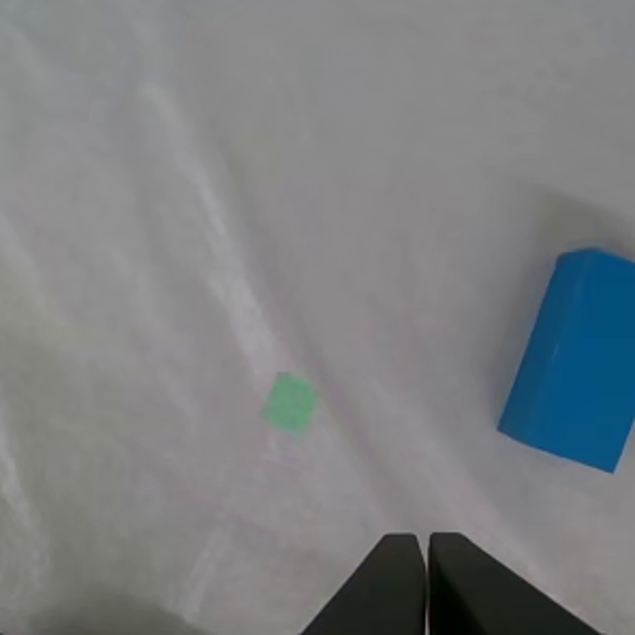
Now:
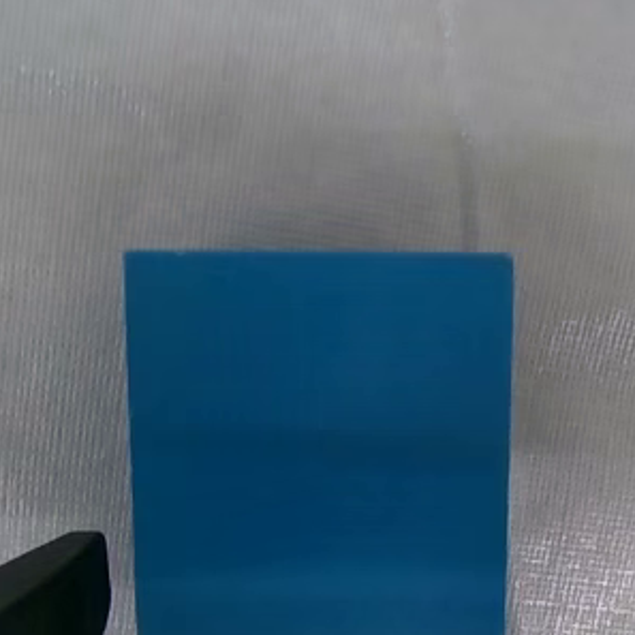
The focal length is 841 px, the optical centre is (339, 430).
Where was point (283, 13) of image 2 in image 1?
[630, 191]
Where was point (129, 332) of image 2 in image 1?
[589, 268]
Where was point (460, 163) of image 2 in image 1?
out of view
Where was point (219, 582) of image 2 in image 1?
[585, 340]
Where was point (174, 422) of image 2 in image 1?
[590, 294]
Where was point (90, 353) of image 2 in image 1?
[532, 275]
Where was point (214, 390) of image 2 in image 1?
[603, 290]
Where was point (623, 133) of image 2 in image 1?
out of view
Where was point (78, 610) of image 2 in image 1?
on the gripper
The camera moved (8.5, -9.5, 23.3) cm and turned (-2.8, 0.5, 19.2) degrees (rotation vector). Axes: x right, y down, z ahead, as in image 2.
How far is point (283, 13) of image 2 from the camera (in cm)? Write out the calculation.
Same point in image 1: (630, 191)
Lens distortion: small
Corrected for the turn = (630, 191) rotated by (2.8, -0.5, -19.2) degrees = (524, 64)
Shift in x = 524 - 283 = 241 px
Pixels from centre = 524 - 339 = 185 px
Depth = (focal length * move right - pixels from centre * move ahead) / shift = (841 * 8.5 - 185 * 23.3) / 241 = (7148.5 - 4310.5) / 241 = 2838 / 241 = 11.8 cm
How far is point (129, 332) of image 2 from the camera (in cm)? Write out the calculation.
Same point in image 1: (589, 268)
Lens distortion: small
Corrected for the turn = (589, 268) rotated by (2.8, -0.5, -19.2) degrees = (510, 153)
Shift in x = 510 - 129 = 381 px
Pixels from centre = 510 - 339 = 171 px
Depth = (focal length * move right - pixels from centre * move ahead) / shift = (841 * 8.5 - 171 * 23.3) / 381 = (7148.5 - 3984.3) / 381 = 3164.2 / 381 = 8.3 cm
